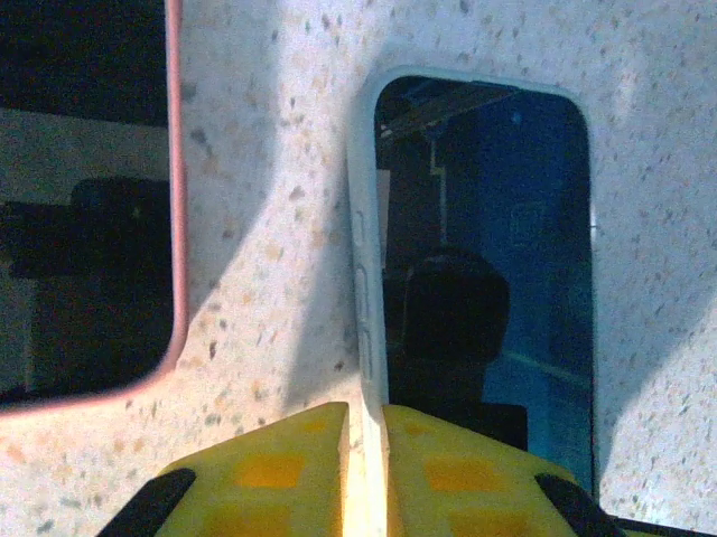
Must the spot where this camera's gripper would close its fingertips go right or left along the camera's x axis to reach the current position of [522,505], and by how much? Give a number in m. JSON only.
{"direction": "right", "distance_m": 0.020}

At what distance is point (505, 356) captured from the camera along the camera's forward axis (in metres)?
0.12

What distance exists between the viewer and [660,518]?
166 millimetres

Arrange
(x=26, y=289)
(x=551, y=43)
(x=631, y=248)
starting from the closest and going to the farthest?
(x=26, y=289) → (x=551, y=43) → (x=631, y=248)

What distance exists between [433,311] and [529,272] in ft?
0.12

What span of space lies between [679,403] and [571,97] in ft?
0.43

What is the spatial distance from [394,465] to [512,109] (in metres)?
0.10

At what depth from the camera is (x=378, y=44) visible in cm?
10.4

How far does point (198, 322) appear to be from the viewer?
0.284 ft

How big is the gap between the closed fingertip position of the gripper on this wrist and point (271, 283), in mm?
37

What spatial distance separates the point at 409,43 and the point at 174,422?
0.334ft

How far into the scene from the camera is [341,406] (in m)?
0.09

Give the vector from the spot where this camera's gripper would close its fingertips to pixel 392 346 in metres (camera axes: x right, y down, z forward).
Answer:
(0.007, -0.016, 0.008)

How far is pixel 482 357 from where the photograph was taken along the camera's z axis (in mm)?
114

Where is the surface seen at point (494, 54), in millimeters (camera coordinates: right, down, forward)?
(38, -60, 121)

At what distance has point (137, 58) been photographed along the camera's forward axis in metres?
0.07

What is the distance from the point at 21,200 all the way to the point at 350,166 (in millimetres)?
60

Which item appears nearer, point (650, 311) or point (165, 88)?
point (165, 88)

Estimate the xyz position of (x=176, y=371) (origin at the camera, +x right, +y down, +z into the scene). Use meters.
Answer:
(-0.036, 0.020, 0.085)

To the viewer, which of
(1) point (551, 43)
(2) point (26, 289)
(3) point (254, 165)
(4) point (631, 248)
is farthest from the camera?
(4) point (631, 248)

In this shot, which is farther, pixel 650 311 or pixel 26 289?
pixel 650 311

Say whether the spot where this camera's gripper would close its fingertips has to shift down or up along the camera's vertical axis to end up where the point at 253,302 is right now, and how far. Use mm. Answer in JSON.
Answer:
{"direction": "up", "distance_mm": 27}

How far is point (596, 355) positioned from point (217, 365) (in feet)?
0.37

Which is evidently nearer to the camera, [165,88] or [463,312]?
[165,88]

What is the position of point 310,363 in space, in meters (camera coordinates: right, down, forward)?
(-0.011, 0.021, 0.098)

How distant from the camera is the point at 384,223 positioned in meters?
0.10

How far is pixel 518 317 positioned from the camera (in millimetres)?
124
